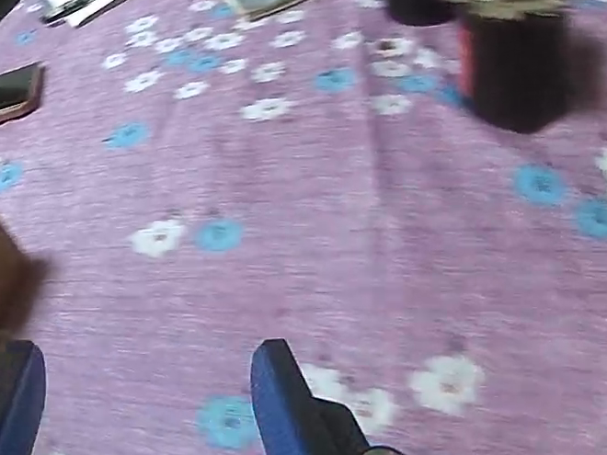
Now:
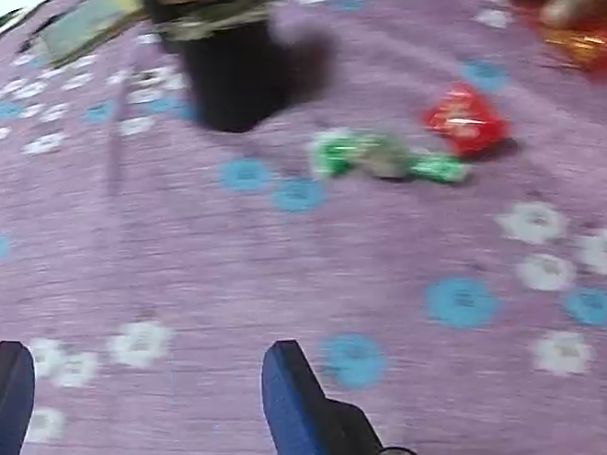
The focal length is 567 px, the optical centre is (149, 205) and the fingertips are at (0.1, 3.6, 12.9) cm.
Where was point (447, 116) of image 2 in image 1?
out of view
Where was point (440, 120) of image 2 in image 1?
out of view
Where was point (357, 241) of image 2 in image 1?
out of view
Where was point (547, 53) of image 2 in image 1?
out of view
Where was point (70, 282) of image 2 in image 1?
[342, 294]
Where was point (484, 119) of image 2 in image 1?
out of view
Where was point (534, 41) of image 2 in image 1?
out of view
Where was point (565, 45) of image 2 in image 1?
out of view
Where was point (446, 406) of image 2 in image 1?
out of view
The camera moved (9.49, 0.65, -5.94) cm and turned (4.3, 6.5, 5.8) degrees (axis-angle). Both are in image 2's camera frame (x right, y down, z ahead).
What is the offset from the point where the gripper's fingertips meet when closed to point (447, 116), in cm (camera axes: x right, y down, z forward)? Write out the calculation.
Same point in image 1: out of view, so can't triangulate
Depth by eye ≈ 23.5 cm
Right of the camera ≈ 13.9 cm
Down from the camera ≈ -4.2 cm
Offset = (right, down, depth) - fingertips = (13.9, -4.2, 23.5) - (0.1, 3.6, 12.9) = (13.8, -7.8, 10.6) cm
Would closing now pinch that exact spot? no
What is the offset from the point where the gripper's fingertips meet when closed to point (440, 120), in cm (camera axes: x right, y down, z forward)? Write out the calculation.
Same point in image 1: out of view, so can't triangulate
Depth by eye ≈ 23.8 cm
Right of the camera ≈ 13.6 cm
Down from the camera ≈ -4.0 cm
Offset = (right, down, depth) - fingertips = (13.6, -4.0, 23.8) - (0.1, 3.6, 12.9) = (13.5, -7.6, 10.9) cm
Would closing now pinch that exact spot? no
